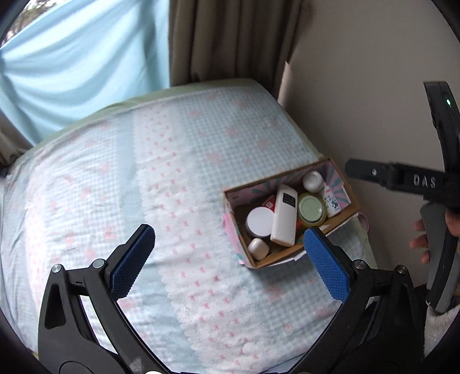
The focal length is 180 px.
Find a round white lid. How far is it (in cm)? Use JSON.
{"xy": [259, 221], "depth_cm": 38.5}
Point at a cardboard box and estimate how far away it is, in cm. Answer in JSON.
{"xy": [283, 259], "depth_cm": 31.4}
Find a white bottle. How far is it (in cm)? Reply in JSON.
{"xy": [331, 201], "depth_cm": 42.6}
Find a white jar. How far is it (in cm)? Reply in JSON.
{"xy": [312, 180], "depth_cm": 42.8}
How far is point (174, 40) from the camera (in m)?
0.53
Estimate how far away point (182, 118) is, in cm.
59.5
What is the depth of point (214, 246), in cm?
40.4
